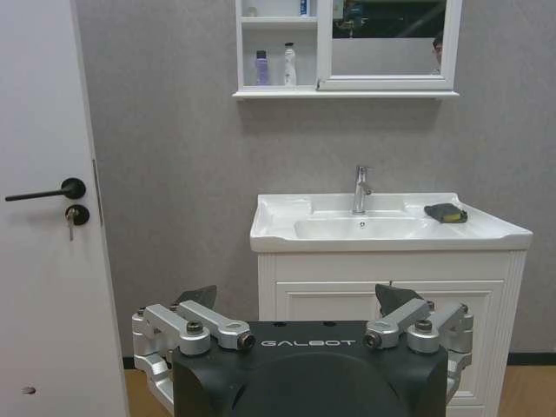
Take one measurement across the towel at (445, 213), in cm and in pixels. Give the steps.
Actual size ≈ 14.4 cm
Edge pixels: (425, 213), (466, 213)
Apparent size = 466 - 425 = 41 px
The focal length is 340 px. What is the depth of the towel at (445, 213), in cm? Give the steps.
Depth = focal length * actual size / apparent size = 340 * 14.4 / 41 = 119.4 cm
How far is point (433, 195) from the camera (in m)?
1.380
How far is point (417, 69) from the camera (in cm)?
121.3
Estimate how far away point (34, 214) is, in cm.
83.3
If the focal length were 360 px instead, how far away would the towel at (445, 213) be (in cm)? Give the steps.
Depth = focal length * actual size / apparent size = 360 * 14.4 / 41 = 126.4 cm
